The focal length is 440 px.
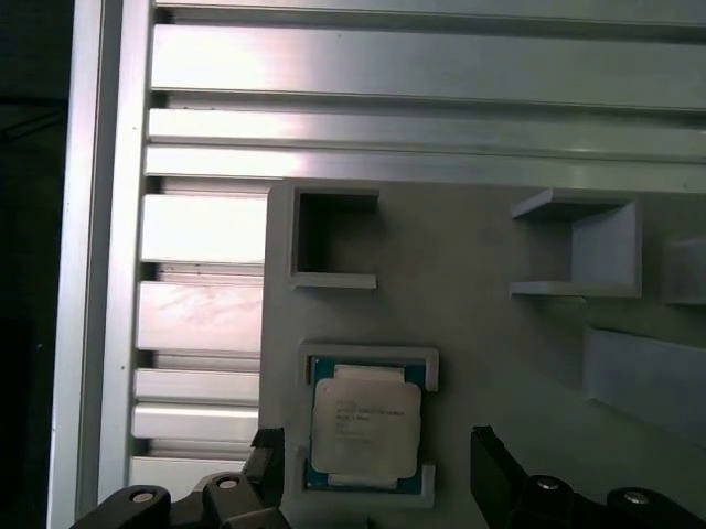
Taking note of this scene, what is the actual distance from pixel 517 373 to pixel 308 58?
0.171 meters

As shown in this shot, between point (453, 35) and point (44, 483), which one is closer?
point (453, 35)

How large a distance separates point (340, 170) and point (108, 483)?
0.178 metres

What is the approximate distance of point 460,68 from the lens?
202 mm

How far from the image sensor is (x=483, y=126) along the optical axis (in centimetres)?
20.2

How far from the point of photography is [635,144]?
0.201m

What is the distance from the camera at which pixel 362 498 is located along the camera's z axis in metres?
0.178

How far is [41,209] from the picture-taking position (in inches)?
41.37

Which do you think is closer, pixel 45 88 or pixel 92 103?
pixel 92 103

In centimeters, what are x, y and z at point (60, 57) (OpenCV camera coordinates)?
(-71.1, -51.7, 105.9)

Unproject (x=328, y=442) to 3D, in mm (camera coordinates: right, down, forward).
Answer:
(-9, 70, 175)

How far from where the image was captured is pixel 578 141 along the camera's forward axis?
202 mm

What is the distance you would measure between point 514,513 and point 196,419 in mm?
146

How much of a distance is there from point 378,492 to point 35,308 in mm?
1159

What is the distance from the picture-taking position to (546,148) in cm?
20.2

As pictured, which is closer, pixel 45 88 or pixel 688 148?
pixel 688 148

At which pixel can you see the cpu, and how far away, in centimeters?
(366, 423), 17.6 centimeters

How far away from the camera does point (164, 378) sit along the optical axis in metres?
0.199
